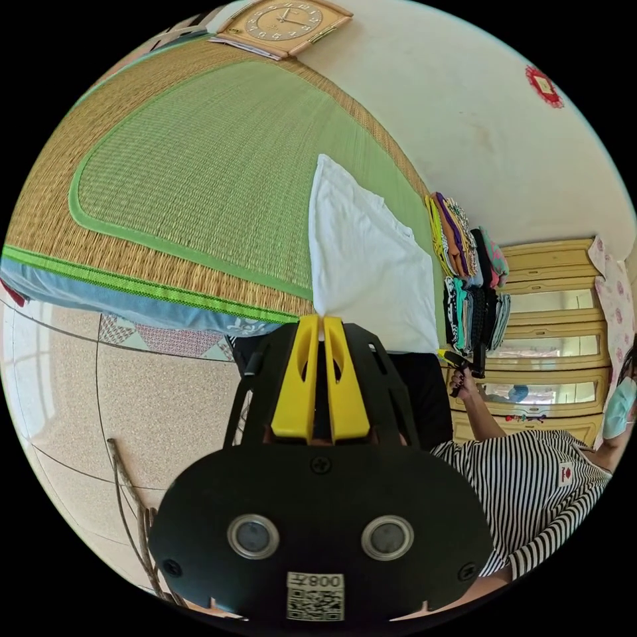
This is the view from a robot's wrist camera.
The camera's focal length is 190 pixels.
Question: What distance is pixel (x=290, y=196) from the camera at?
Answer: About 315mm.

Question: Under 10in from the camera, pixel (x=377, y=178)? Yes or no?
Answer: No.

